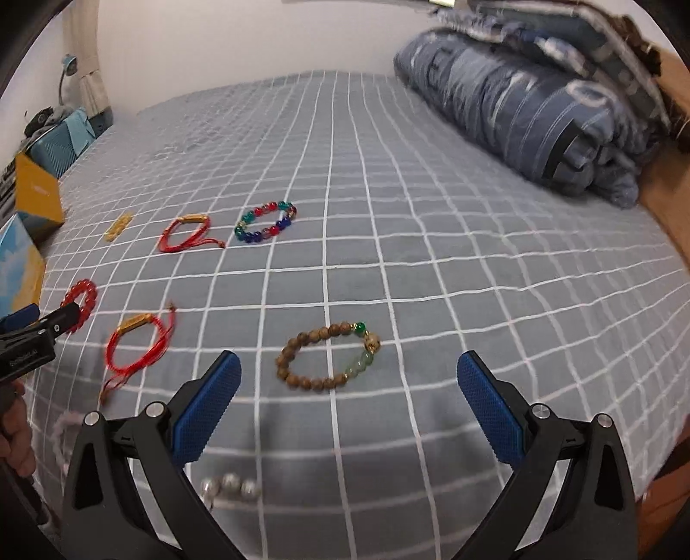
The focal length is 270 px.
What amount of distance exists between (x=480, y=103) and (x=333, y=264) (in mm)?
501

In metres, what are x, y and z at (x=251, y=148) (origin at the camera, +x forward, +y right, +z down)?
(0.455, -0.201, -0.264)

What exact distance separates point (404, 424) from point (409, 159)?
39.7 centimetres

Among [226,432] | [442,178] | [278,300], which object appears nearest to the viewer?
[226,432]

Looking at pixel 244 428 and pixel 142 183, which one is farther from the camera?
pixel 142 183

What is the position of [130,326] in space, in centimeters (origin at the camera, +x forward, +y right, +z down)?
(17.0, -19.5, 4.0)

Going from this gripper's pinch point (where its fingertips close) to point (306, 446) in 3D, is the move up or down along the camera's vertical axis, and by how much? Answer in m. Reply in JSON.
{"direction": "down", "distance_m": 0.063}

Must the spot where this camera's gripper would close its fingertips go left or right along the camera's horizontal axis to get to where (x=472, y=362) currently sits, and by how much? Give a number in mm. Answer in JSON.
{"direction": "right", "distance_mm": 49}

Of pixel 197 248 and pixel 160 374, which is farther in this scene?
pixel 197 248

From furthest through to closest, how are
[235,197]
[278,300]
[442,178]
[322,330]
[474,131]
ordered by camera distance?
[474,131] → [442,178] → [235,197] → [278,300] → [322,330]

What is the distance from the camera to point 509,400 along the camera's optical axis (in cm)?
7.1

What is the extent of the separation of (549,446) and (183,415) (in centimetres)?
10.7

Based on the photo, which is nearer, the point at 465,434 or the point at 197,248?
the point at 465,434

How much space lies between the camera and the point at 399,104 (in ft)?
2.252

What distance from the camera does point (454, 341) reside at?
18.4 centimetres

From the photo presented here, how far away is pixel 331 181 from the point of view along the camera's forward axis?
1.114ft

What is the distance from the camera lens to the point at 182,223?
27.1cm

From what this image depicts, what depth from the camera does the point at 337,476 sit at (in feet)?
0.402

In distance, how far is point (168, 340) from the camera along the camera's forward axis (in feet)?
0.561

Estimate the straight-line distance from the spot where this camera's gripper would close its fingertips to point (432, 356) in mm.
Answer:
76

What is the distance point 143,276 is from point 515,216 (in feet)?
1.428

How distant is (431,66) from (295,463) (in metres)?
0.879

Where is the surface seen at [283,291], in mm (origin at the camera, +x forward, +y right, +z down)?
(210, -56, 9)

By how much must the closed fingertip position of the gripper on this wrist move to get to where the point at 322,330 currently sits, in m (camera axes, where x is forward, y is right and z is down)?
(0.054, -0.022, -0.002)

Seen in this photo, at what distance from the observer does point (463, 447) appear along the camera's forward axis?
0.436 feet

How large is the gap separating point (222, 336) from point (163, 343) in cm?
5.4

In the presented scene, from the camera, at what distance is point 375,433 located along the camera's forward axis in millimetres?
142
